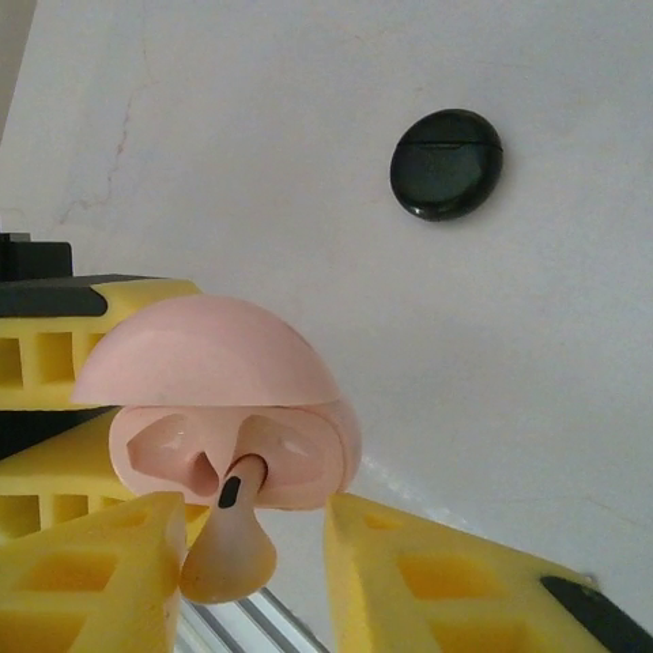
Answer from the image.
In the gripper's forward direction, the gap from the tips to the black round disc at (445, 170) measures 173 mm.
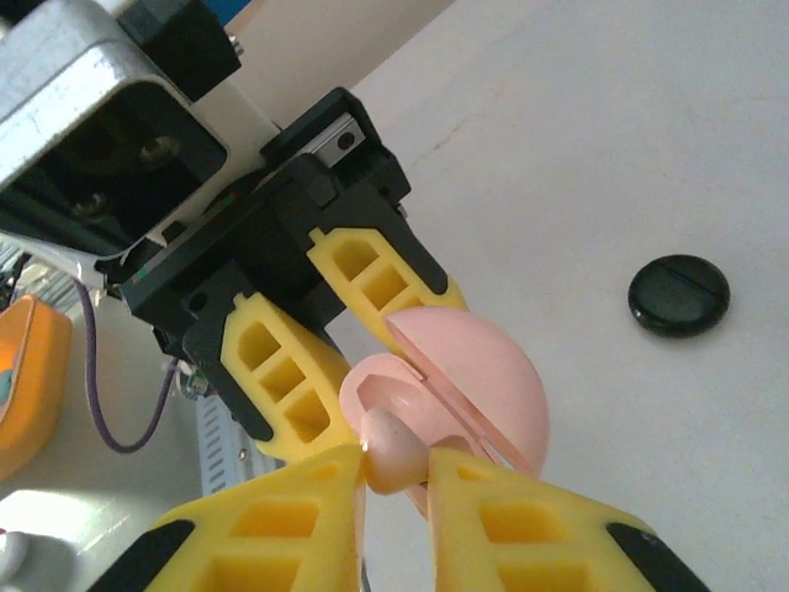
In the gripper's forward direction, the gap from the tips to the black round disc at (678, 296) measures 167 mm.
